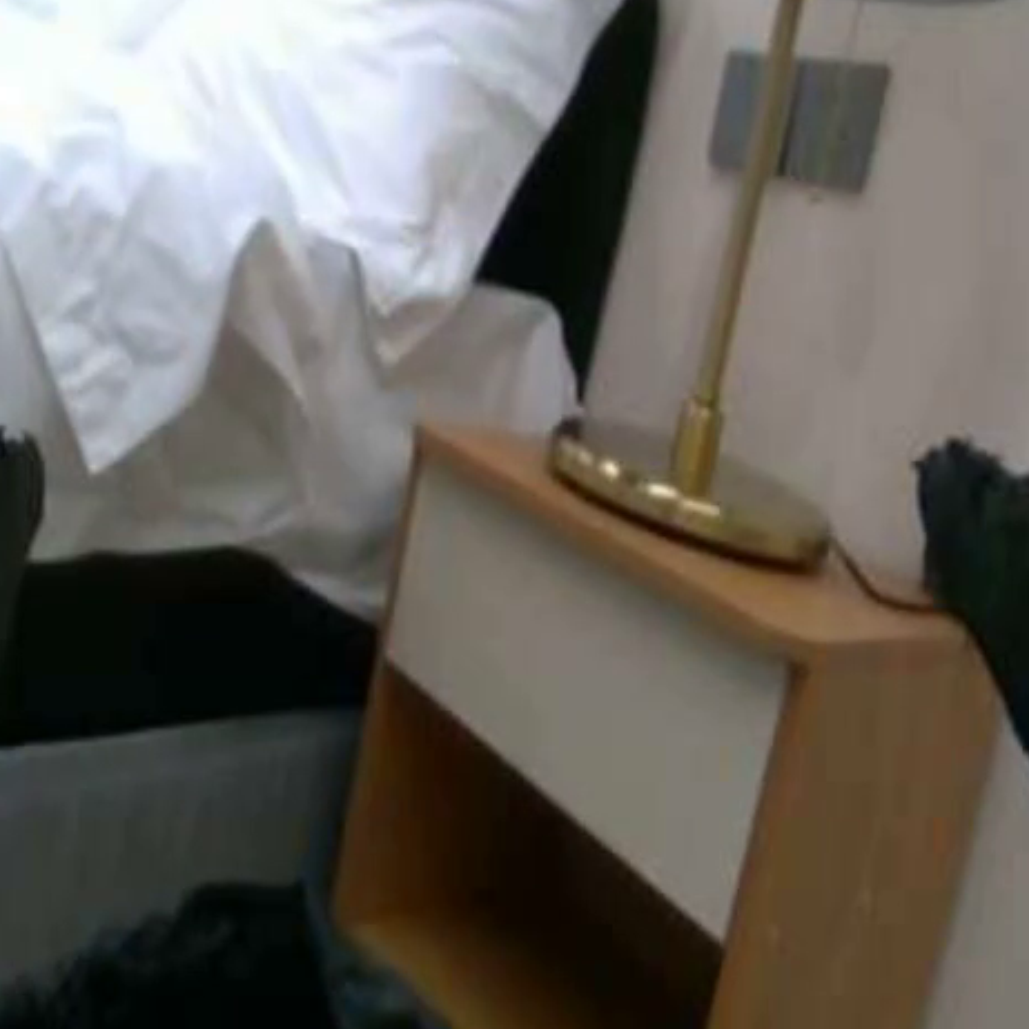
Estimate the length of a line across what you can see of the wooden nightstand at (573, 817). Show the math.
Actual size ~ 50.0 cm
Endpoints: (357, 776), (957, 890)
Size in the image = sqrt((957 - 357)**2 + (890 - 776)**2) = 611 px
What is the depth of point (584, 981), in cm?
103.7
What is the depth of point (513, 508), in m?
0.841
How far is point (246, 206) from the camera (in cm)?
74.3
